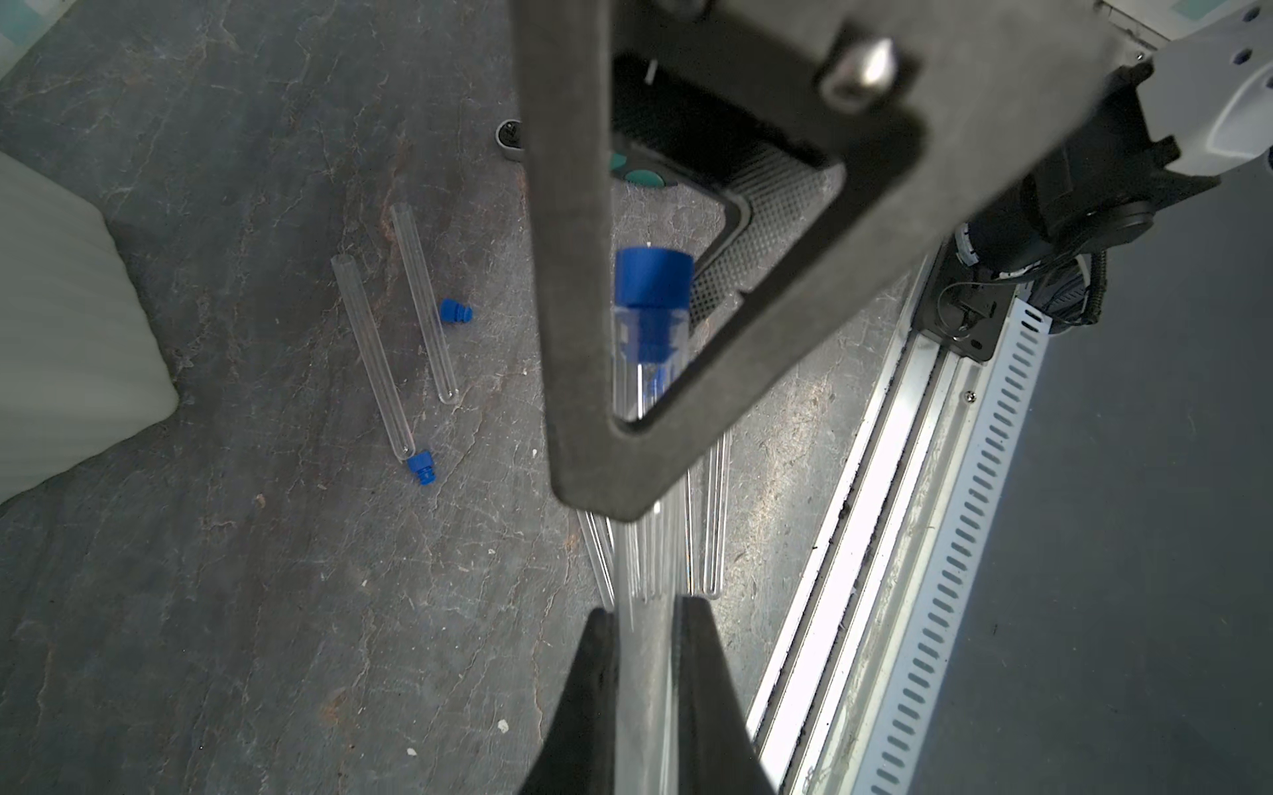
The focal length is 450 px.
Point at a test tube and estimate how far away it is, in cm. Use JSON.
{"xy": [404, 222], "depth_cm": 34.5}
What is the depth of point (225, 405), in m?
0.32
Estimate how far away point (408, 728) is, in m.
0.30
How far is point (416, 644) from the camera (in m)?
0.30
